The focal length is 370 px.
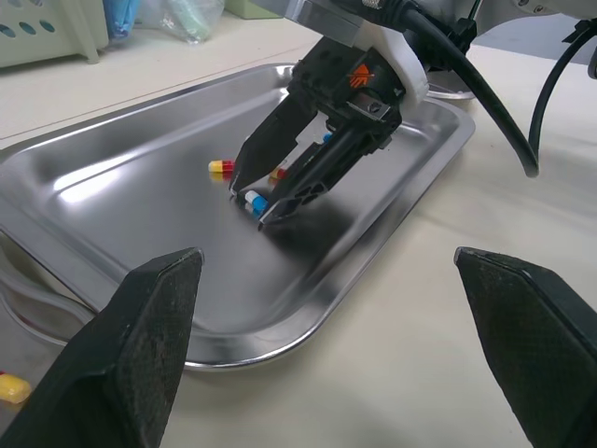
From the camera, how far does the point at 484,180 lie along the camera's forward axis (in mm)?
263

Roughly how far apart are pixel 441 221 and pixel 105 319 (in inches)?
7.80

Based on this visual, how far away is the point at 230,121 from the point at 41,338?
22.9cm

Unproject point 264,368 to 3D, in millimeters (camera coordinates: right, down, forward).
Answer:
(-13, 55, 140)

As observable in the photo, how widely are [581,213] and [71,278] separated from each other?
29.2 centimetres

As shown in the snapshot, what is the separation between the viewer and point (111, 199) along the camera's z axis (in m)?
0.219

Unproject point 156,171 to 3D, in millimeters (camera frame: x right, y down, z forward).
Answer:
(-96, -35, 247)

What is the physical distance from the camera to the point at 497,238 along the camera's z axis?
0.213 meters

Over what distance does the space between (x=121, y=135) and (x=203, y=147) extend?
57 mm

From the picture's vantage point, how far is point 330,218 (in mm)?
217

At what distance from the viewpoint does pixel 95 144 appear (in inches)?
9.54

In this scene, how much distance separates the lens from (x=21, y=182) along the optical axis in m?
0.203

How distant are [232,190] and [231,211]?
1.6 cm

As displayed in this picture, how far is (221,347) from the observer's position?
123 mm

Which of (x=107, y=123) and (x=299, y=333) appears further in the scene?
(x=107, y=123)

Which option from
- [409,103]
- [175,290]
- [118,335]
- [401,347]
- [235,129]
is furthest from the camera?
[235,129]

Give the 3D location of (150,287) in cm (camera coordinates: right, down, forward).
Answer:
(-2.9, 1.2, 7.0)

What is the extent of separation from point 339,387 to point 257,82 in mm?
299

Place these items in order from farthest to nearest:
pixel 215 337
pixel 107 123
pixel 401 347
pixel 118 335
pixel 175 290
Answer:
pixel 107 123 → pixel 401 347 → pixel 215 337 → pixel 175 290 → pixel 118 335

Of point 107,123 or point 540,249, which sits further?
point 107,123

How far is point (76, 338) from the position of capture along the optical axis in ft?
0.199

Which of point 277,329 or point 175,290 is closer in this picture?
point 175,290

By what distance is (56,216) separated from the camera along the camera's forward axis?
0.662 ft
